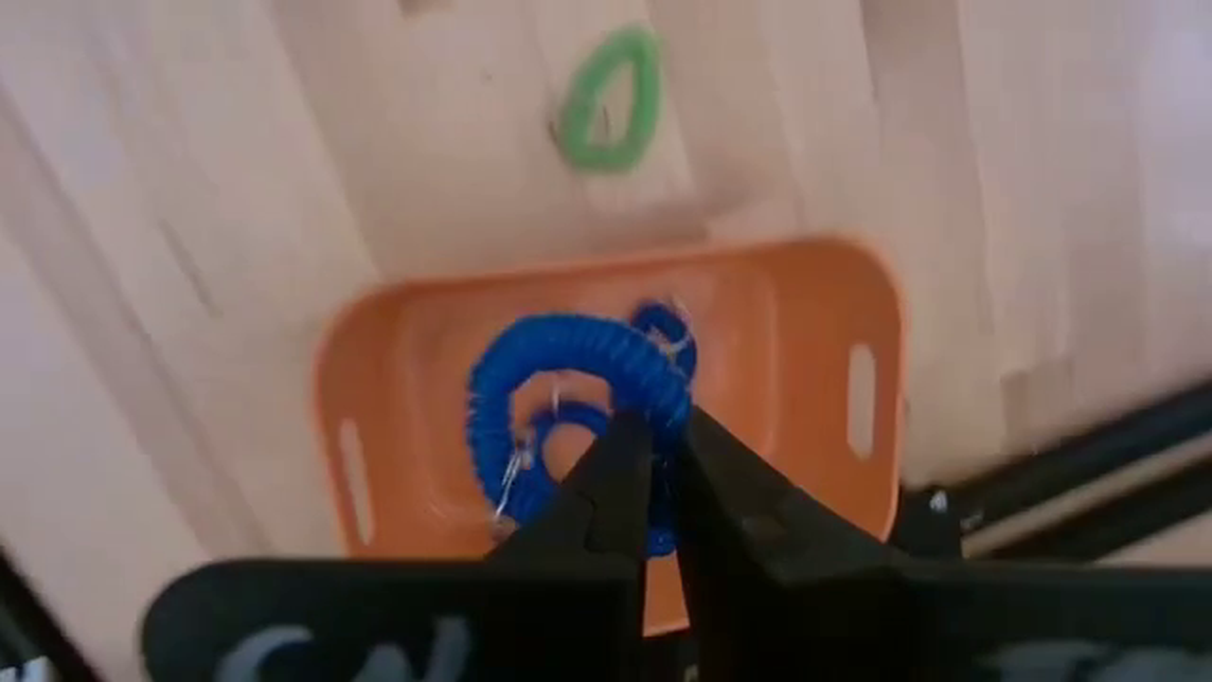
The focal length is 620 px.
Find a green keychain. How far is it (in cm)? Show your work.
Pixel: (629, 48)
Opposite edges: (570, 90), (658, 108)
Size in the image = sqrt((658 - 570)^2 + (108 - 90)^2) = 90 px
Physical size ≈ 3.8 cm
Distance from the camera = focal length * physical size / size in the image = 620 * 3.8 / 90 = 26.2 cm
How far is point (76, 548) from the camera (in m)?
0.265
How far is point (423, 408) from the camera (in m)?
0.273
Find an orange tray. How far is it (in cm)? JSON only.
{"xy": [788, 302], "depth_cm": 28.3}
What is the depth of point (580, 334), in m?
0.111
